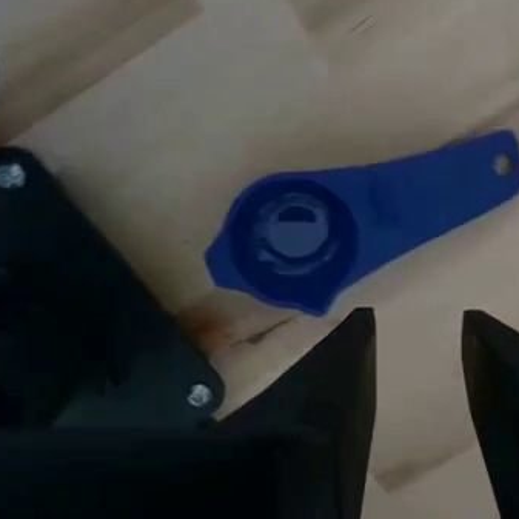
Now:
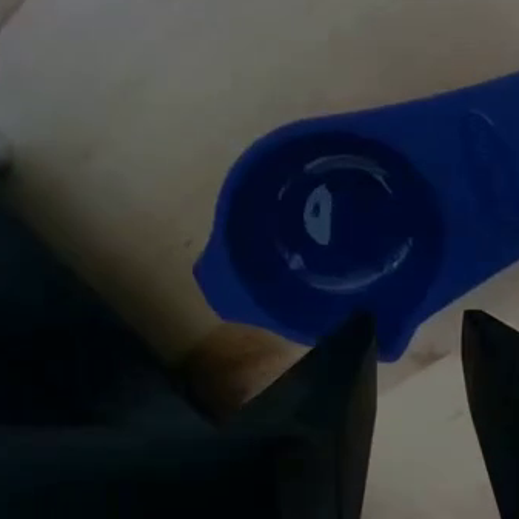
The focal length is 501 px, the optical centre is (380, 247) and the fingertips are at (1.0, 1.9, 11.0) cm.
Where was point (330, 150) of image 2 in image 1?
[299, 192]
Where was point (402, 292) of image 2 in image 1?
[330, 274]
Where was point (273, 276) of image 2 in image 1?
[255, 264]
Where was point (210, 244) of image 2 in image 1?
[216, 241]
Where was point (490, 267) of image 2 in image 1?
[382, 260]
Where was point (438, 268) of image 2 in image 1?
[353, 261]
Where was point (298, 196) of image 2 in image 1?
[272, 215]
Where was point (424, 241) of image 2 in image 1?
[345, 244]
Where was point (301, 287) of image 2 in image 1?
[270, 271]
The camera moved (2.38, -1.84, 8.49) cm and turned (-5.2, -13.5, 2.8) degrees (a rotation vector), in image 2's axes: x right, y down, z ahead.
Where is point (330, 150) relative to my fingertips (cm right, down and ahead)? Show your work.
Match in image 1: (299, 192)
Lens distortion: small
With the camera's turn undone = (299, 192) rotated by (5.2, 13.5, -2.8) degrees = (414, 147)
Disparity in x = 414 - 330 = 84 px
Pixels from centre = 414 - 380 = 34 px
Depth = (focal length * move right - pixels from centre * move ahead) / disparity = (501 * 2.38 - 34 * 8.49) / 84 = (1192.38 - 288.66) / 84 = 903.72 / 84 = 10.8 cm
Right of the camera = (x - centre x) * depth / focal length = (330 - 380) * 10.8 / 501 = -1.1 cm
Down from the camera = (y - centre y) * depth / focal length = (150 - 247) * 10.8 / 501 = -2.1 cm
From the fingertips = (right, down, depth) - fingertips = (-1.1, -2.1, 10.8) - (1.0, 1.9, 11.0) = (-2.1, -4.0, -0.2) cm
Would closing now pinch that exact spot? no
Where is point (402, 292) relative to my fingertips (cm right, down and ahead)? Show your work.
Match in image 1: (330, 274)
Lens distortion: small
With the camera's turn undone = (330, 274) rotated by (5.2, 13.5, -2.8) degrees = (449, 228)
Disparity in y = 228 - 292 = -64 px
Pixels from centre = 228 - 247 = -19 px
Depth = (focal length * move down - pixels from centre * move ahead) / disparity = (501 * (-1.84) - (-19) * 8.49) / (-64) = (-921.84 - (-161.31)) / (-64) = -760.53 / (-64) = 11.9 cm
Right of the camera = (x - centre x) * depth / focal length = (402 - 380) * 11.9 / 501 = 0.5 cm
Down from the camera = (y - centre y) * depth / focal length = (292 - 247) * 11.9 / 501 = 1.1 cm
From the fingertips = (right, down, depth) - fingertips = (0.5, 1.1, 11.9) - (1.0, 1.9, 11.0) = (-0.5, -0.8, 0.9) cm
Would closing now pinch that exact spot? maybe
